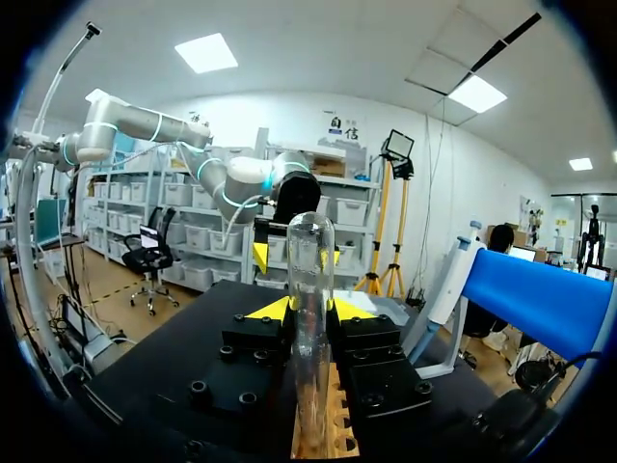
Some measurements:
**Question:** Could you tell me how far apart the surface at (x=362, y=91) and the surface at (x=410, y=291) really are?
**Answer:** Approximately 2.63 meters.

**Question:** Could you tell me how far apart the surface at (x=271, y=244) and the surface at (x=336, y=283) really are?
**Answer:** Approximately 0.82 meters.

**Question:** Could you tell me how far apart the surface at (x=211, y=190) and the surface at (x=320, y=97) really are?
**Answer:** Approximately 2.36 meters.

**Question:** What is the depth value of the surface at (x=320, y=97)?
**Answer:** Approximately 2.26 meters.

**Question:** How far off is the surface at (x=362, y=91) from whoever took this picture?
**Answer:** Approximately 2.10 meters.

**Question:** Looking at this photo, is the surface at (x=244, y=120) or the surface at (x=211, y=190) farther from where the picture was taken?
**Answer:** The surface at (x=244, y=120).

**Question:** Tell me if the surface at (x=410, y=291) is beyond 1.2 meters from the camera.
**Answer:** Yes.

